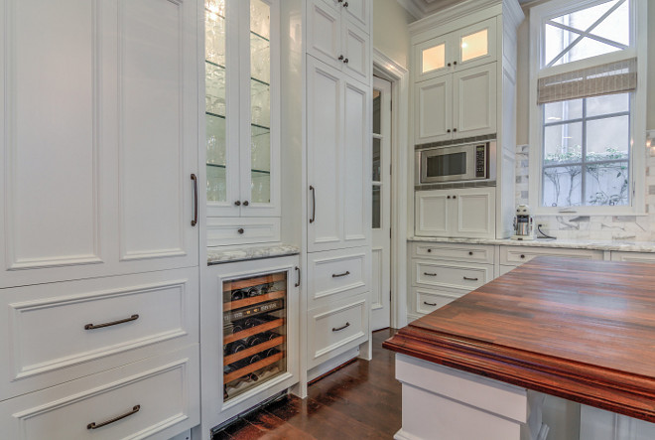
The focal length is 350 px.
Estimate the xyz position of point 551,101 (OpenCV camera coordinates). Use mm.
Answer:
(2085, -1100, 3242)

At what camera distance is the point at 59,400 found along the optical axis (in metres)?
1.20

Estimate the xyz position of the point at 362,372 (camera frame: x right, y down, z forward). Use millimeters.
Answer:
(249, 1080, 2459)

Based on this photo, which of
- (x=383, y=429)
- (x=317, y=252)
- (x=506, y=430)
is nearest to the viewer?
(x=506, y=430)

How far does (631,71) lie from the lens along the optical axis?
289cm

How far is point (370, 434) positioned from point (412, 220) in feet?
7.01

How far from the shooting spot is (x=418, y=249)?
3.38 metres

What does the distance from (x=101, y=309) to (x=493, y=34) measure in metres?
3.44

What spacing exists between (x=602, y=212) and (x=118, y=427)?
3719 mm

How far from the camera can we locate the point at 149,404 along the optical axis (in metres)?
1.43

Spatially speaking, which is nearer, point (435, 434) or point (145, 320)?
point (435, 434)

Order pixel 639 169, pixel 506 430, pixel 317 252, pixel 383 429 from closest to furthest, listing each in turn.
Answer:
pixel 506 430 < pixel 383 429 < pixel 317 252 < pixel 639 169

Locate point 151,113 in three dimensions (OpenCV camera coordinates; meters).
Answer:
(-0.72, -0.43, 1.42)

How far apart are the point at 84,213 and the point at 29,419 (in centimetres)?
70

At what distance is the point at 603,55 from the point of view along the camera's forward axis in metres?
3.03

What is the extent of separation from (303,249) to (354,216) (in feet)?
1.87

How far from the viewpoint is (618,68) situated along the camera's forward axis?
2941 mm

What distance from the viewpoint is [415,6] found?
3.59m

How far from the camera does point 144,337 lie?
141 centimetres

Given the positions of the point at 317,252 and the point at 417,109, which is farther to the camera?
the point at 417,109

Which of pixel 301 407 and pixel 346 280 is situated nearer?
pixel 301 407

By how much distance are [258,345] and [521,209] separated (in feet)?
8.11

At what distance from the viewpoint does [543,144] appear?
3330 millimetres
